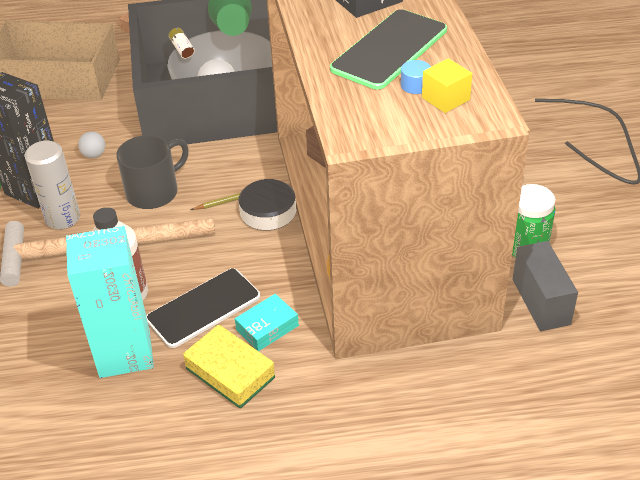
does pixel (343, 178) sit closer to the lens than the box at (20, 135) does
Yes.
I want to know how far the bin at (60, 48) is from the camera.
Around 1.78 m.
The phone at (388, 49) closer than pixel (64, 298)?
Yes.
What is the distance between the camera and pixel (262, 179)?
1.48 m.
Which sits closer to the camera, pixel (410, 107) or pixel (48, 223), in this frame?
Pixel (410, 107), by the look of it.
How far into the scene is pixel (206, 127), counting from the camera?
I'd say 1.59 m.
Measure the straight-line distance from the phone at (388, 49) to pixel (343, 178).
Roughly 0.21 m in a straight line.
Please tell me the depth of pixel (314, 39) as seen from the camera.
I'd say 1.22 m.
